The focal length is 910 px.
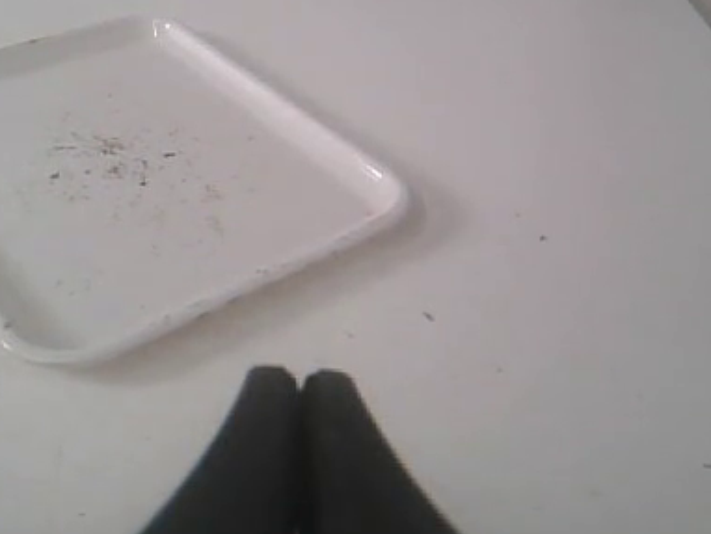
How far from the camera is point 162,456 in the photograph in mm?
316

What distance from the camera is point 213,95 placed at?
50.5 centimetres

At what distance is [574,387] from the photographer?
351mm

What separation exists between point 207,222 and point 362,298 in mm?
84

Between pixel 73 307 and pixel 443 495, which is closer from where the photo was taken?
pixel 443 495

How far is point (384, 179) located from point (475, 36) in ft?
0.606

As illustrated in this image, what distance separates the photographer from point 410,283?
0.392 metres

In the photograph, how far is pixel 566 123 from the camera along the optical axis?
50.1 cm

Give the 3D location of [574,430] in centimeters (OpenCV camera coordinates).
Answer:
(7.6, 5.7, 33.5)

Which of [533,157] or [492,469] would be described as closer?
[492,469]

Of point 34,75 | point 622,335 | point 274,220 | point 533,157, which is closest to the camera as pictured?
point 622,335

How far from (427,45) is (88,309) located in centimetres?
29.6

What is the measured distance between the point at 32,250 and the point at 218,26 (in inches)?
9.52

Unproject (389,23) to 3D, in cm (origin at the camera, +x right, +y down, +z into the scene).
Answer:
(2.3, -16.0, 59.3)

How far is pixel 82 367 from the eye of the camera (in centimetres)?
34.4

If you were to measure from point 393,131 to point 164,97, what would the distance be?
0.424 ft

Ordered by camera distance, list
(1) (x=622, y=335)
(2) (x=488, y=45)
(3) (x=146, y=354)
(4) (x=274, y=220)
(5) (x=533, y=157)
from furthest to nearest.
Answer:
(2) (x=488, y=45), (5) (x=533, y=157), (4) (x=274, y=220), (1) (x=622, y=335), (3) (x=146, y=354)

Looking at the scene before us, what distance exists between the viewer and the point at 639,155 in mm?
479

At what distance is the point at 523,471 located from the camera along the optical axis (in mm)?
320

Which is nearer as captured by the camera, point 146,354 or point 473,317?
point 146,354

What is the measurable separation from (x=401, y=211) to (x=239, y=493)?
34.3 centimetres

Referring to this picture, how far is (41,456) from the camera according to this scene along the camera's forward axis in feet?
1.027

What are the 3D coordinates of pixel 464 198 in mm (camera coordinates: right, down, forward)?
(52, -33, 443)
